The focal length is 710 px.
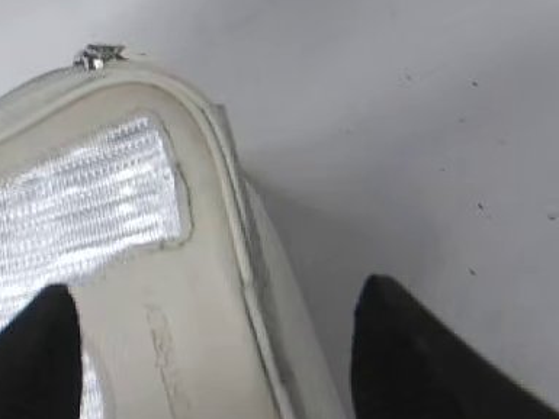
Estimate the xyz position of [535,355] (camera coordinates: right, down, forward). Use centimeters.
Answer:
(11.0, 6.3, 32.1)

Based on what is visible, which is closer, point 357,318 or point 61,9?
point 357,318

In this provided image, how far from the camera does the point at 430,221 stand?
346 millimetres

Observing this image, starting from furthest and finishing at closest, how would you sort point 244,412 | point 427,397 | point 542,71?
point 542,71 → point 244,412 → point 427,397

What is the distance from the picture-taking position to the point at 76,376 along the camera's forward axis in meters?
0.116

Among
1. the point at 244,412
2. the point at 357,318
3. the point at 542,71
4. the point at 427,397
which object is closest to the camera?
the point at 427,397

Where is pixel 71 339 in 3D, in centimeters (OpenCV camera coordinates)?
(-3.3, 2.1, 11.2)

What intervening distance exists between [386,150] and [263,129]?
63 millimetres

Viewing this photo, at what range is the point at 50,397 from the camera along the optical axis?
0.328 feet

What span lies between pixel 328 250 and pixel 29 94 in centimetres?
17.3

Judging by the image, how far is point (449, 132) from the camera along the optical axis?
35.3cm

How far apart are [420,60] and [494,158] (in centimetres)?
6.1

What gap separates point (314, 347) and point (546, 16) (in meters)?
0.192

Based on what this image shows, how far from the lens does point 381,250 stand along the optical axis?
0.347 metres

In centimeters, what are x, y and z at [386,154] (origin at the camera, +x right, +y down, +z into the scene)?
(5.3, -2.7, 35.5)

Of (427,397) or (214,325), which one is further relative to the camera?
(214,325)

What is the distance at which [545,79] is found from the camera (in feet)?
1.139

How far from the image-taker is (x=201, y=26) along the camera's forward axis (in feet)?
1.246

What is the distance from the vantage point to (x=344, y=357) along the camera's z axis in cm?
34.1

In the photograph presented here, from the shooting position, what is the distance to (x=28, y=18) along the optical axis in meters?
0.394

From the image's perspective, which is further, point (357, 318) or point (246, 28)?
point (246, 28)

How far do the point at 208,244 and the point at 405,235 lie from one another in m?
0.170

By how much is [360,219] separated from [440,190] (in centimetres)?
4.0
